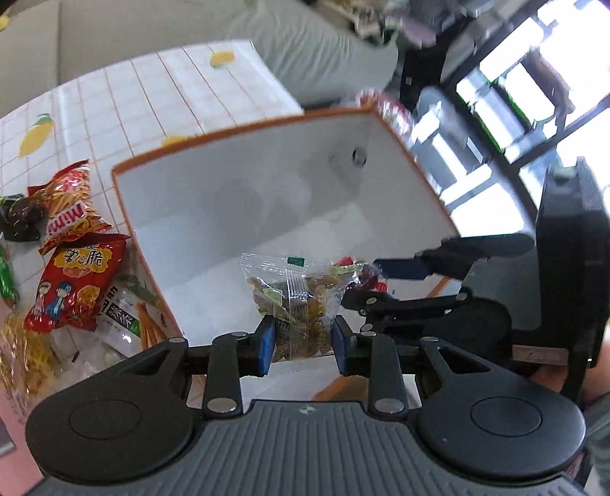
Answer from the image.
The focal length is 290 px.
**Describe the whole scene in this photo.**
A black gripper holds a clear plastic packet over an open, white-lined box with a brown rim. Several snack packets, some of them red, lie to the left on a white cloth with a grid pattern and yellow lemon prints. Another black gripper device is visible on the right, and a beige, cushioned seat is in the background.

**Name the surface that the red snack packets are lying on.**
A table with a lemon-print grid cloth

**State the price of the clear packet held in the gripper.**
I can't tell its price from the photo.

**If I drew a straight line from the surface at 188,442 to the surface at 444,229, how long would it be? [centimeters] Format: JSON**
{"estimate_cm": 33.0}

